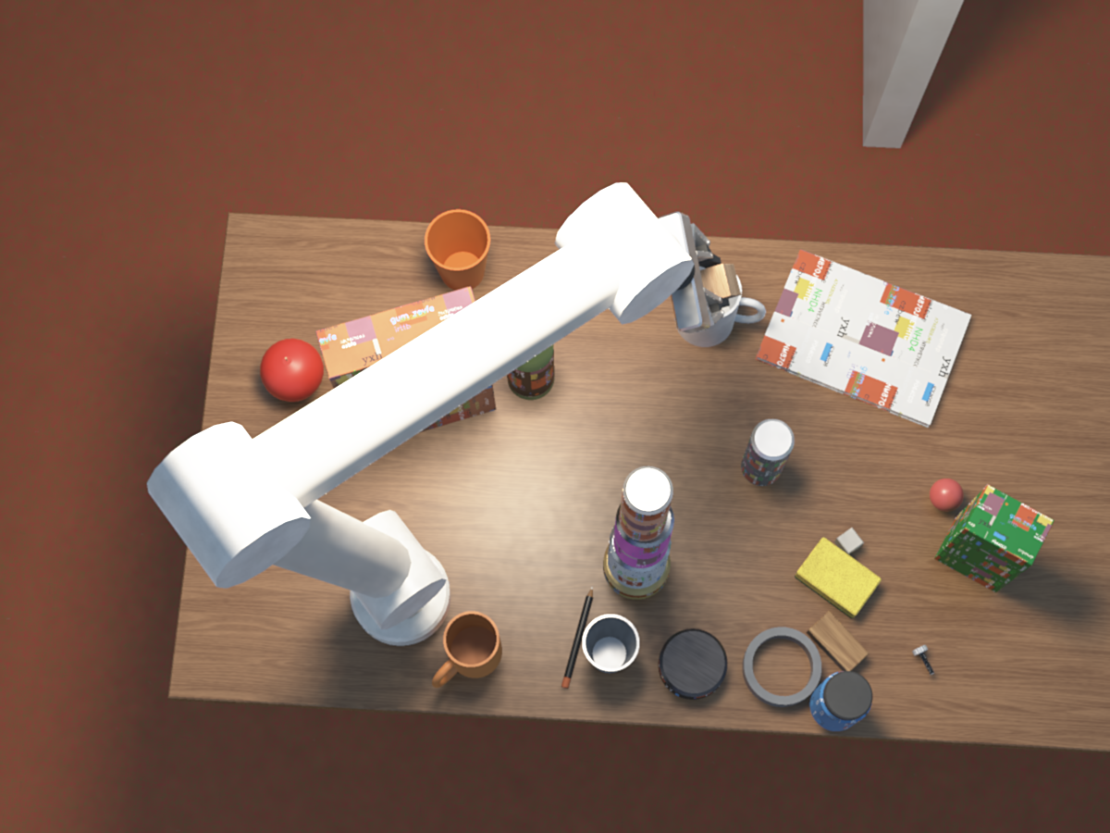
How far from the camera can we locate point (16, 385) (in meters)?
3.013

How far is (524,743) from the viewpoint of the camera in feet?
9.249

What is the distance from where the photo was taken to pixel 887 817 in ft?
9.115

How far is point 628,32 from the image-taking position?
321.1cm

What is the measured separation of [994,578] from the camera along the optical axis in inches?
81.00

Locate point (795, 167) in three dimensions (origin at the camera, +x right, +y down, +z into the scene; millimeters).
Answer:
(453, -471, 3126)

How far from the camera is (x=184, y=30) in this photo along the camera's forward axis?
3.221 metres

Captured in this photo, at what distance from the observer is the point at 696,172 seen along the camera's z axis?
3.124 meters

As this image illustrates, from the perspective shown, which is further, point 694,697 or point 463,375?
point 694,697

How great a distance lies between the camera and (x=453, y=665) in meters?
2.008

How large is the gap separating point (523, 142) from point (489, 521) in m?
1.199

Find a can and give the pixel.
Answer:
(767, 452)

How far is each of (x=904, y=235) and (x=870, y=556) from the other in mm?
1117

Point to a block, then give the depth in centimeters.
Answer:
(849, 541), 210.4 centimeters

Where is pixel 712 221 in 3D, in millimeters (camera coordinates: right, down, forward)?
(295, -364, 3095)

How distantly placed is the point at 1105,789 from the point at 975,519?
106.3 centimetres

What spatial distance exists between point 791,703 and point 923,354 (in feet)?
1.640

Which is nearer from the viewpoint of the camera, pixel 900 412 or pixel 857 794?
pixel 900 412

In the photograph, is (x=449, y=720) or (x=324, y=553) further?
(x=449, y=720)
